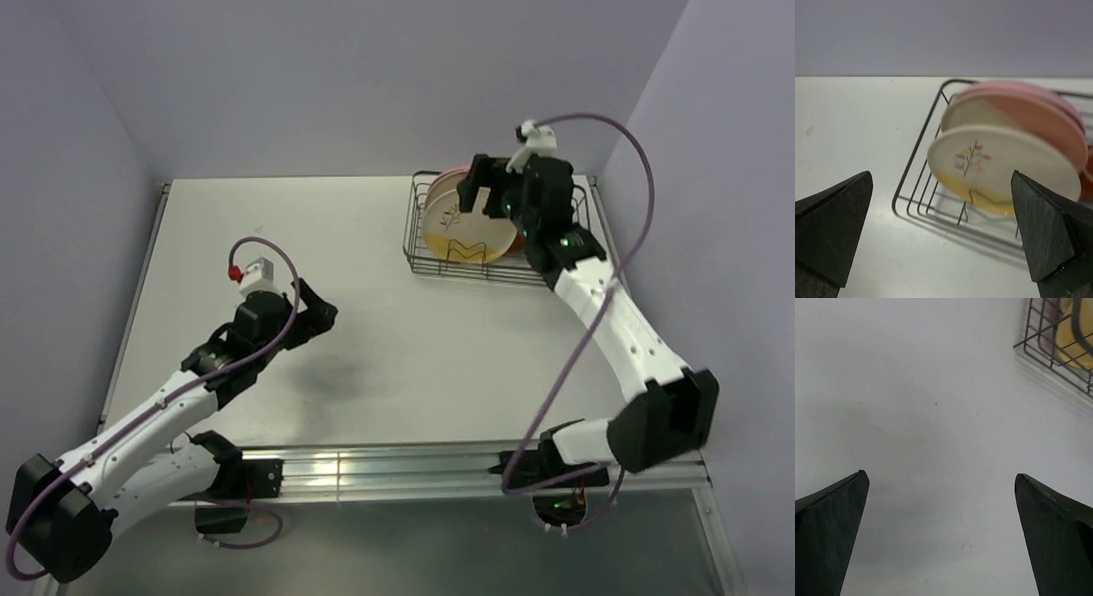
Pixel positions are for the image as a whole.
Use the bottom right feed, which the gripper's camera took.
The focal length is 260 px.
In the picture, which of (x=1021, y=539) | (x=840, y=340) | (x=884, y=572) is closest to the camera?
(x=840, y=340)

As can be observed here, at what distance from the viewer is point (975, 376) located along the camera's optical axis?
338 millimetres

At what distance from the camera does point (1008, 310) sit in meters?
0.37

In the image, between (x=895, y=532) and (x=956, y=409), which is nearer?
(x=895, y=532)

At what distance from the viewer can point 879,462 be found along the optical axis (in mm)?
269

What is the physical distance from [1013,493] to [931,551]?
0.481ft

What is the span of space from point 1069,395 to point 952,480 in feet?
0.93

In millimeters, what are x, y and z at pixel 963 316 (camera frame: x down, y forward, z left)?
(-167, 329, -25)

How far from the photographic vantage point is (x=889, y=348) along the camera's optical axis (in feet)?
0.91

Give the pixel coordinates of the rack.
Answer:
(1051, 351)

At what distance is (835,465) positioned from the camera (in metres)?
0.25

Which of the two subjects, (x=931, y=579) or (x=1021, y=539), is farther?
(x=1021, y=539)

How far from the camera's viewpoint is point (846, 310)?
0.831ft

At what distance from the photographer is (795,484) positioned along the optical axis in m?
0.23

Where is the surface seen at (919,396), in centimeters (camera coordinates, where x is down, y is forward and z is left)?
(-5.7, 29.4, 2.8)

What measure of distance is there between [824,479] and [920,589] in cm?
16.4

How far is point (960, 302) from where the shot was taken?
32.6cm

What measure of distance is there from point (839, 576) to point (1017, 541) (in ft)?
1.04
